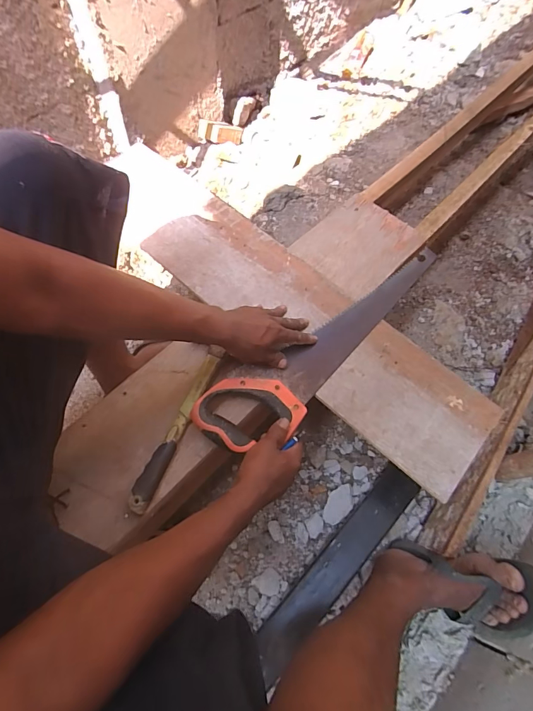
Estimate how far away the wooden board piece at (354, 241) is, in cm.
72.0
